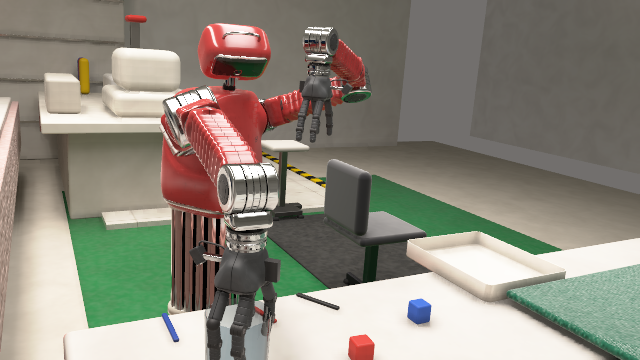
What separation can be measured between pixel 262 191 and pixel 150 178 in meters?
3.917

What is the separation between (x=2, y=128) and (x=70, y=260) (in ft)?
3.285

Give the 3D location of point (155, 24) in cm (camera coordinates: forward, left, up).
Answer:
(680.4, 210.2, 198.7)

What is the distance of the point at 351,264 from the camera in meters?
3.633

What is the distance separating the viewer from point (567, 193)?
20.689ft

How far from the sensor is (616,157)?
26.871ft

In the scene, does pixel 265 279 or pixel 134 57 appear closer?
pixel 265 279

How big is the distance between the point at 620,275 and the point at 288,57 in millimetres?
6709

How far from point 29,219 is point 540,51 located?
27.592 ft

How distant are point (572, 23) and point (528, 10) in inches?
38.68

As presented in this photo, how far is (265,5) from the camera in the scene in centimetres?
741.2

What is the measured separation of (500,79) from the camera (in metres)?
10.152

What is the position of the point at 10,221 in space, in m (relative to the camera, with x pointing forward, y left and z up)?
(2.718, 1.580, -0.212)

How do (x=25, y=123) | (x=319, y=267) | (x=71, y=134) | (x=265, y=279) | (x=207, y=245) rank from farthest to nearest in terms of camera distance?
1. (x=25, y=123)
2. (x=71, y=134)
3. (x=319, y=267)
4. (x=207, y=245)
5. (x=265, y=279)

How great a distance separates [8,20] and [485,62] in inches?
320.67

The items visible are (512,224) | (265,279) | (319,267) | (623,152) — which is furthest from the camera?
(623,152)

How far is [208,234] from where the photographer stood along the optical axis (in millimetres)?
1541

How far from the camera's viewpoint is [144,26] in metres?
6.749

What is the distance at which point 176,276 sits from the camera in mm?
1607

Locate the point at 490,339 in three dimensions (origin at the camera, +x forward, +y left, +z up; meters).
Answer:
(1.165, -0.373, -0.349)

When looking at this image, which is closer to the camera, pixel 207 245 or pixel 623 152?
pixel 207 245

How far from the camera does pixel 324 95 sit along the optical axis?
52.81 inches
